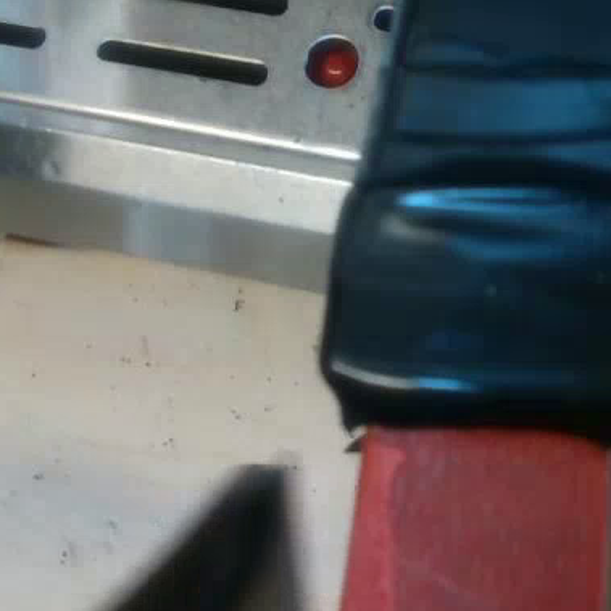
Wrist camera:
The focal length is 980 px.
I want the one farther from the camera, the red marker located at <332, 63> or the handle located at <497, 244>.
the red marker
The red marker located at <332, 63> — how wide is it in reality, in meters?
approximately 0.010 meters
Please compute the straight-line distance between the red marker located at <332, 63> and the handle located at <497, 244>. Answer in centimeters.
approximately 12.7 centimeters
